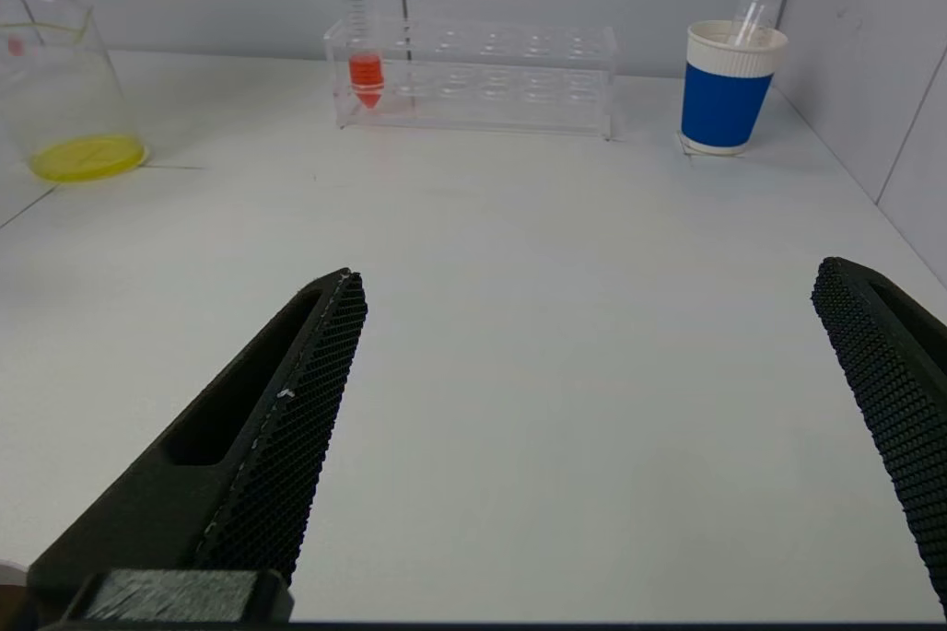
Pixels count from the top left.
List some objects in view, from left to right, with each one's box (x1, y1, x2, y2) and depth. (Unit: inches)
clear test tube rack: [324, 18, 616, 139], 23.8 in
red liquid centrifuge tube: [349, 53, 384, 109], 19.6 in
blue paper cup: [681, 20, 788, 155], 18.1 in

